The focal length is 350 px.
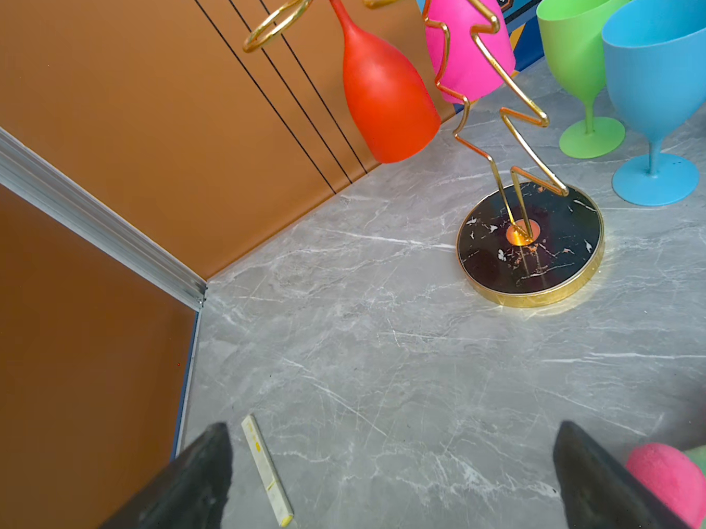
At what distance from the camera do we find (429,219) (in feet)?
1.606

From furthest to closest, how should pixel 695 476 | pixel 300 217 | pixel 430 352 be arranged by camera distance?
pixel 300 217
pixel 430 352
pixel 695 476

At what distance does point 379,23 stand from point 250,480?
0.604m

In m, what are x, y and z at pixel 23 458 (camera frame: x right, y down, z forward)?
(-0.334, 0.185, 0.416)

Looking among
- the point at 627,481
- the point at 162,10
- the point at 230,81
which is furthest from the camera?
the point at 230,81

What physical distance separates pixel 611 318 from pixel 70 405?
609 millimetres

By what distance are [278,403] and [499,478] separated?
0.879 ft

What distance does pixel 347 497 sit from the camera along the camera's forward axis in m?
0.344

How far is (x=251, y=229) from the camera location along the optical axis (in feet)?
2.348

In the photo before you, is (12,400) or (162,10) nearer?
(12,400)

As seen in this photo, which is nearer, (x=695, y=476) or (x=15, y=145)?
(x=695, y=476)

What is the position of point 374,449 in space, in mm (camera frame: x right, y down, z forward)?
(23, 168, 354)

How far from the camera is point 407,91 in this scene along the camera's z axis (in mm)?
311

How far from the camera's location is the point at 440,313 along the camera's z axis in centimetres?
39.4

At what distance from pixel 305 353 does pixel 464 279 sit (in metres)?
0.224

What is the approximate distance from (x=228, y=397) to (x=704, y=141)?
0.639m

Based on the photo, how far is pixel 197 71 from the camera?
53.3 centimetres

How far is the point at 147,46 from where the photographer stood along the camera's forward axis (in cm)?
50.5

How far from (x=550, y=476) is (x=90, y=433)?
20.33 inches

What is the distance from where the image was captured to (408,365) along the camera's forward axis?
1.252 ft

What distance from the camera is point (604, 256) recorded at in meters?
0.324

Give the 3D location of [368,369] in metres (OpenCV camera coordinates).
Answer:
(0.020, 0.110, 0.407)
